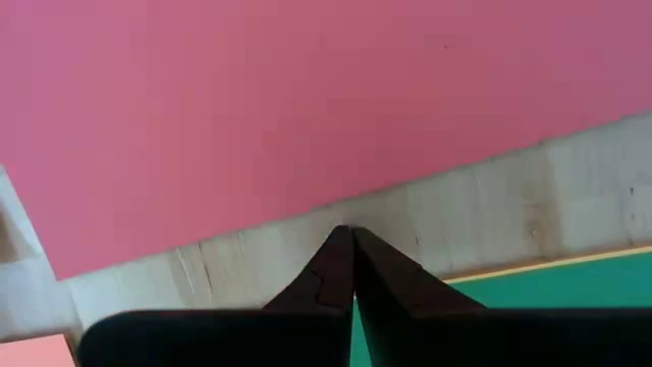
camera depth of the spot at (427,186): 100 mm
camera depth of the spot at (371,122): 98 mm
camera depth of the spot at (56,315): 121 mm
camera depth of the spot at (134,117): 106 mm
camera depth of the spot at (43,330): 123 mm
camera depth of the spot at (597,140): 93 mm
